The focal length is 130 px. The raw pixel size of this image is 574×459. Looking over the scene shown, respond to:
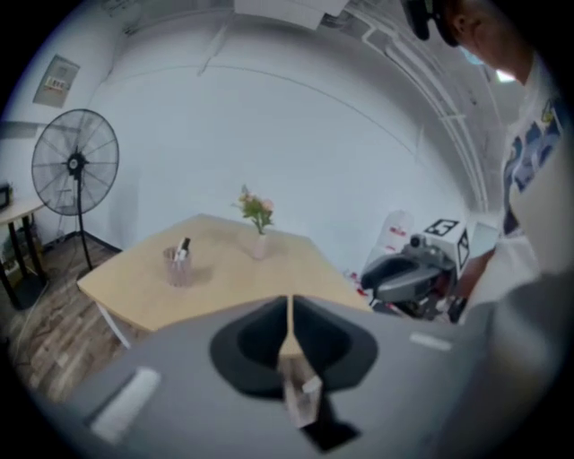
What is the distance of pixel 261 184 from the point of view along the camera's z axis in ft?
3.551

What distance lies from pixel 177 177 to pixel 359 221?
5.928ft

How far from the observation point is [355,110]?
1.030 meters

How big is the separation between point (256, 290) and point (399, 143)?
208.3 cm

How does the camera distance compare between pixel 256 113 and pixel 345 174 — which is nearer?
pixel 256 113

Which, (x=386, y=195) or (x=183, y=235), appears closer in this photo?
(x=183, y=235)

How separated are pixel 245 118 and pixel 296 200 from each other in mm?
834

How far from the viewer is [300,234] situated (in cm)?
126.4

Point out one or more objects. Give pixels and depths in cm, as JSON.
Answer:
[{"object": "holder", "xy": [178, 267], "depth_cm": 30.4}]

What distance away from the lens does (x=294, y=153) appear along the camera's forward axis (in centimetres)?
106.1

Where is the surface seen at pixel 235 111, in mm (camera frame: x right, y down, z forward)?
(-437, -993, 878)

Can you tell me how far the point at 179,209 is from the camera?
1006 millimetres

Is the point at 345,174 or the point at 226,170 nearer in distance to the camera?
the point at 226,170

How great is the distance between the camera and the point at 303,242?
42.84 inches

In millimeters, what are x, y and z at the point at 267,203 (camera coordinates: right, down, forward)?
(-85, -115, 571)

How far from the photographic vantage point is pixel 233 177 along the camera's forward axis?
1027 millimetres

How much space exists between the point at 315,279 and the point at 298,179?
850 millimetres

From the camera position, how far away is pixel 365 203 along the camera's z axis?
1.308 meters
